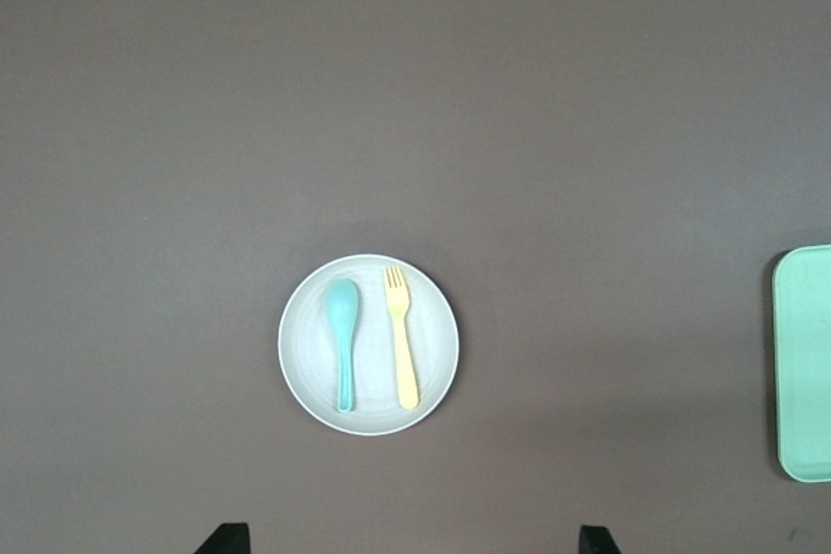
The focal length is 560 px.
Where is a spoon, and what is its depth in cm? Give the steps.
Pixel: (342, 338)
Opposite edges: (337, 406), (344, 278)
Size in pixels = √((344 − 337)² + (406 − 278)²) = 128 px
Actual size ≈ 14.4 cm
Depth = focal length × actual size / size in pixels = 560 × 14.4 / 128 = 63.0 cm
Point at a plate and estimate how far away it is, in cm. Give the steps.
Pixel: (436, 346)
Opposite edges: (278, 345), (459, 345)
Size in pixels = 459 − 278 = 181 px
Actual size ≈ 20.1 cm
Depth = focal length × actual size / size in pixels = 560 × 20.1 / 181 = 62.2 cm
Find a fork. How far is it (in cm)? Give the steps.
Pixel: (401, 346)
Opposite edges: (393, 265), (411, 409)
Size in pixels = √((411 − 393)² + (409 − 265)²) = 145 px
Actual size ≈ 16.1 cm
Depth = focal length × actual size / size in pixels = 560 × 16.1 / 145 = 62.2 cm
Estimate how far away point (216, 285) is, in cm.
62.6
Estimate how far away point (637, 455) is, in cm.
63.3
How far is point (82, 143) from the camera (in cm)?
61.3
